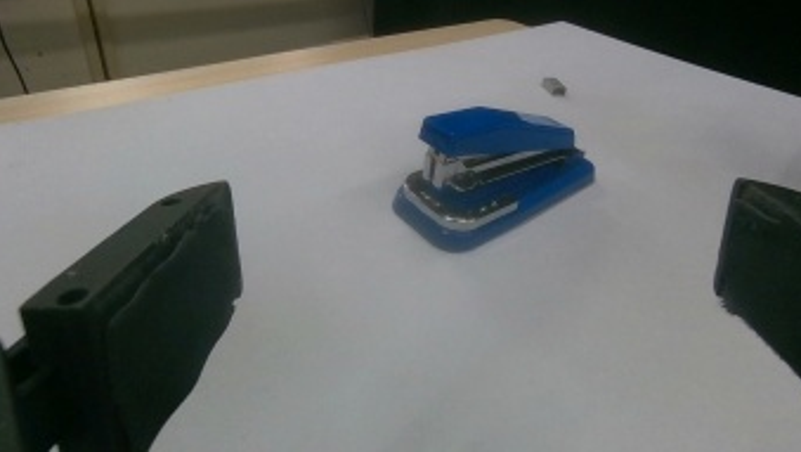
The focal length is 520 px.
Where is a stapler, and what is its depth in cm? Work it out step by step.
Position in the image: (504, 162)
Endpoints: (397, 214), (557, 122)
Apparent size = sqrt((557 - 397)**2 + (214 - 122)**2) = 185 px
Real size ~ 10.9 cm
Distance from the camera = focal length * real size / apparent size = 520 * 10.9 / 185 = 30.6 cm
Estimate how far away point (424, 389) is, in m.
0.194
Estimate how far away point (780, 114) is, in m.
0.484
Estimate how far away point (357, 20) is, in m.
1.903
